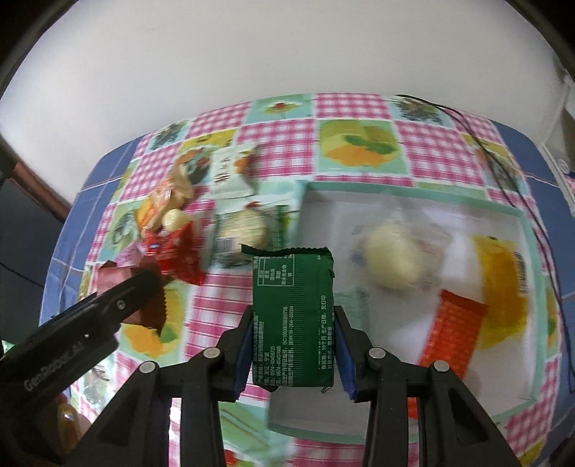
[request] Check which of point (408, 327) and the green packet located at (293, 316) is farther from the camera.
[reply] point (408, 327)
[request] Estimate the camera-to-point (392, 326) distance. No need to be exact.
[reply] roughly 0.17 metres
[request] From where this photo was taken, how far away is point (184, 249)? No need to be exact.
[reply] roughly 0.21 metres
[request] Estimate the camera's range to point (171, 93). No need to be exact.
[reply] roughly 0.34 metres
